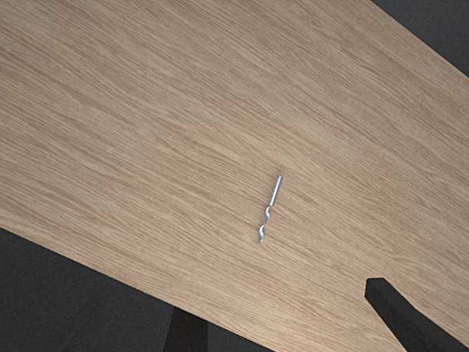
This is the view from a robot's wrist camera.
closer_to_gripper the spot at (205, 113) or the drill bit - The drill bit.
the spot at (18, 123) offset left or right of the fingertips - 30 cm left.
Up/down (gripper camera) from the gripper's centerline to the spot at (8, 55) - Up.
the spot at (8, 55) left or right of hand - Left.
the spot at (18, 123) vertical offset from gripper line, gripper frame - 8 cm up.
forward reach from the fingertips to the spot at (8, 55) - 25 cm.
